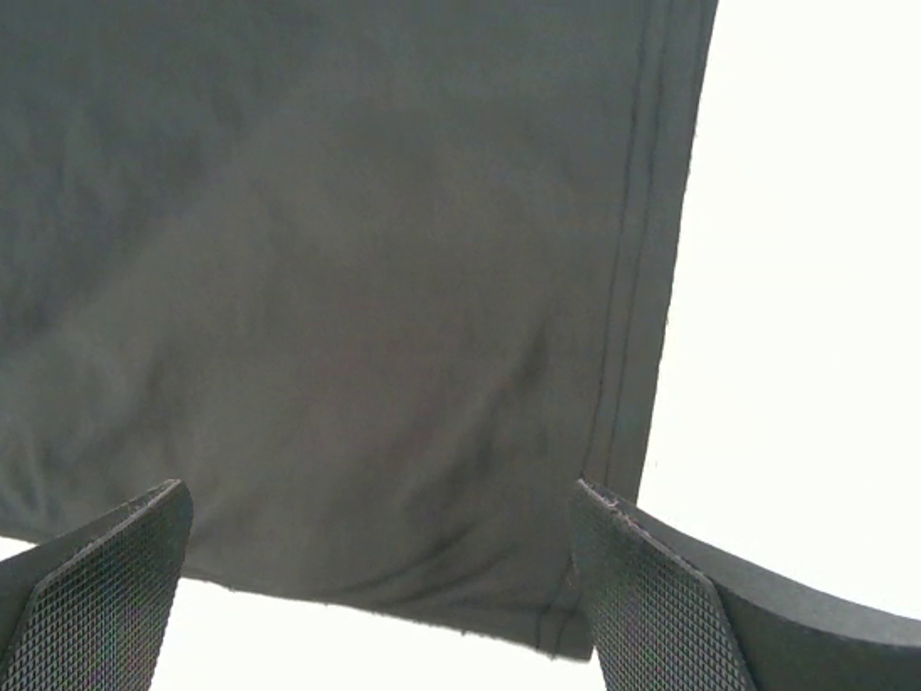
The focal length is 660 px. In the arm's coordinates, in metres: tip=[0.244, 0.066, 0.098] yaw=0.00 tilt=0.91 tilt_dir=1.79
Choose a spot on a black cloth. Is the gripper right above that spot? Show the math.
Black cloth: at (325, 261)
Going straight down, the gripper lands at: (449, 466)
Offset right in the picture ≈ -0.046 m
Offset up in the picture ≈ 0.074 m
Picture right, in the arm's axes = (cos(yaw), sin(yaw)) = (cos(0.00), sin(0.00)) = (1.000, 0.000)
Picture up, in the arm's axes = (-sin(yaw), cos(yaw)) = (0.000, 1.000)
Move = offset right * picture right + offset up * picture up = -0.046 * (1.000, 0.000) + 0.074 * (0.000, 1.000) = (-0.046, 0.074) m
Goal = tip + move = (0.244, 0.066) + (-0.046, 0.074) = (0.198, 0.140) m
Distance to move = sqrt((-0.046)^2 + 0.074^2) = 0.087 m
Lined up (within 0.02 m)? 0.087 >= 0.02, so no
